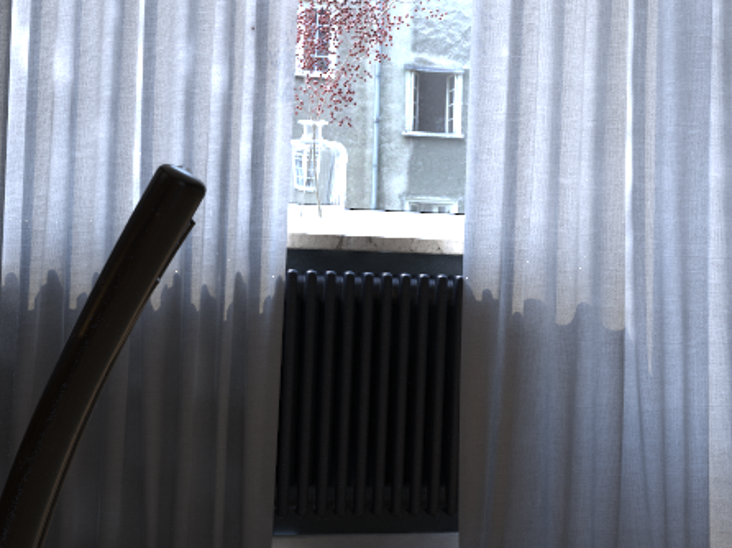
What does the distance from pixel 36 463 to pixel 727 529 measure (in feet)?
10.2

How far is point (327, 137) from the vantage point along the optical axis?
3.94 meters

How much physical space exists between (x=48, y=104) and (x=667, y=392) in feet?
5.42

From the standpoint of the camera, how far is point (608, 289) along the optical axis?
11.8 ft

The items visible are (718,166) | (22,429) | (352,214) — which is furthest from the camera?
(352,214)

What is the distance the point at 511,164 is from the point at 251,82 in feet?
2.15

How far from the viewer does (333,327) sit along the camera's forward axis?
3583 millimetres

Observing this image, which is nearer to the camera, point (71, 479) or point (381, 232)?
point (71, 479)

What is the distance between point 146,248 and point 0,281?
2.71 m

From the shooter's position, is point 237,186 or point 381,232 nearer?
point 237,186

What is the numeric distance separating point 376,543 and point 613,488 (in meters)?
0.62

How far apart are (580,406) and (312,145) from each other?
3.08ft

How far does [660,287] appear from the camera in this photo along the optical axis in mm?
3631

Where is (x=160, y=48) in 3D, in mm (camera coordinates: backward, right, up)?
(-3452, -472, 524)

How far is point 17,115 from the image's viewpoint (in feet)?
11.3

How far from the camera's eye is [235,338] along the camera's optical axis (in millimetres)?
3542

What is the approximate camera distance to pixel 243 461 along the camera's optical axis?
11.5 feet

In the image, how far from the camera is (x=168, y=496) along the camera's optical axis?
3514mm

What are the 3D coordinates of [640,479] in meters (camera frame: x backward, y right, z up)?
(-3.65, 0.69, -0.52)

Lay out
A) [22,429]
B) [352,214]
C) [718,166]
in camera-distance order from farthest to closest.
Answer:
[352,214]
[718,166]
[22,429]

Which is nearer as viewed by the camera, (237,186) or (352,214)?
(237,186)

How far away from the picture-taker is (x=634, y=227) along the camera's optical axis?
361 centimetres

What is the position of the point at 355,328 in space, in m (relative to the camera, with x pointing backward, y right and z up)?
(-3.71, -0.02, -0.14)
